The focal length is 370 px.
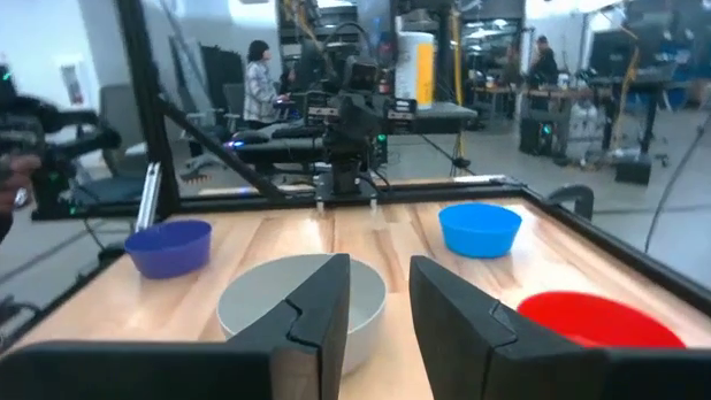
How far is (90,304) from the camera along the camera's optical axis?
442mm

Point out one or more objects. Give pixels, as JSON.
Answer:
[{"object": "person", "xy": [260, 75]}]

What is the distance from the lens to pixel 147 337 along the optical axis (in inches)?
14.92

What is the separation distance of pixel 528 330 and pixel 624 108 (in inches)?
187.47

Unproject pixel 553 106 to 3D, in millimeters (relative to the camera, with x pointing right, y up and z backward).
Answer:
(2166, 1025, -4098)

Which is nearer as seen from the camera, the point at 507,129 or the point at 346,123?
the point at 346,123

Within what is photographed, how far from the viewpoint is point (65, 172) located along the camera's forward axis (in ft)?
2.374

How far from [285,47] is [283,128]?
324.8 centimetres

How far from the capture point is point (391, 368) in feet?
1.085

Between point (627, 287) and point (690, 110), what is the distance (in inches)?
216.76

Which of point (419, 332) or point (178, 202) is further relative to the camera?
point (178, 202)

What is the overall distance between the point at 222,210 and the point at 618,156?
13.276 feet

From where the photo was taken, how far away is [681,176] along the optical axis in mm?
3641

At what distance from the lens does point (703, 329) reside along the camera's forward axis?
36.8 centimetres

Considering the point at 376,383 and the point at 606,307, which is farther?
the point at 606,307

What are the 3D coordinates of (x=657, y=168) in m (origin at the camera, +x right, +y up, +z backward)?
(3.120, 0.327, -3.870)

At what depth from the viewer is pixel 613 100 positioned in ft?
12.506

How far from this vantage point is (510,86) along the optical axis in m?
4.613
